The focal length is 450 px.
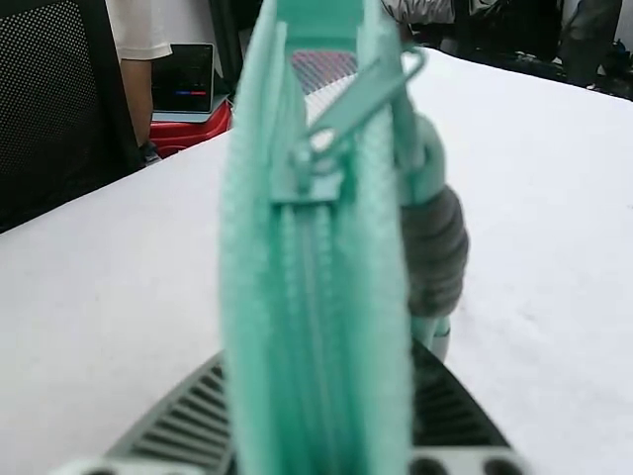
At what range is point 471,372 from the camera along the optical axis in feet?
0.856

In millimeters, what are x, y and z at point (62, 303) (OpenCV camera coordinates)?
(-187, 47, 328)

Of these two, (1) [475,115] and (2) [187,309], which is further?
(1) [475,115]

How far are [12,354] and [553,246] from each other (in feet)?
1.264

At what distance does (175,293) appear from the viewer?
1.071 ft

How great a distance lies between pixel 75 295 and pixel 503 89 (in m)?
0.492

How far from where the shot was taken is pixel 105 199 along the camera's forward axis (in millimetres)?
423

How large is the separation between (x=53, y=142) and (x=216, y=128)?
71.1cm

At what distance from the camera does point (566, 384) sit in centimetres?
25.1

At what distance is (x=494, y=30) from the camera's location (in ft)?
5.543

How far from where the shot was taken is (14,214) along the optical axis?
51.3cm

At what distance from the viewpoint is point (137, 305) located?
321 mm

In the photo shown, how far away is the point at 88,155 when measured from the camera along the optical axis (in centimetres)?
55.5

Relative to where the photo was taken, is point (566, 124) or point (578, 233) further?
point (566, 124)

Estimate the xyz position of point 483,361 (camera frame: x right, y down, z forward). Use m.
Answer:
(0.098, 0.072, 0.266)

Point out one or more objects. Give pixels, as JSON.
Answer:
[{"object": "teal pouch", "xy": [316, 298]}, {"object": "slider", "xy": [305, 173]}]

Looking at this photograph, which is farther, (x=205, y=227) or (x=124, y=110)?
(x=124, y=110)

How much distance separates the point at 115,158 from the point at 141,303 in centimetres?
34.1
